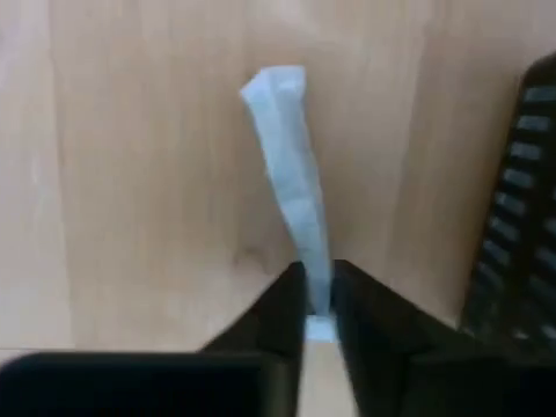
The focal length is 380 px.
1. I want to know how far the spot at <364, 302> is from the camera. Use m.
0.076 m
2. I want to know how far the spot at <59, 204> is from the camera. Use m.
0.098 m
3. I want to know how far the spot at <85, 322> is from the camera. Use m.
0.108 m
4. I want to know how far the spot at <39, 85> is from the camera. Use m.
0.089 m
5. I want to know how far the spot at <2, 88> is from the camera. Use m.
0.089 m
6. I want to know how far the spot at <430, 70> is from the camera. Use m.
0.097 m
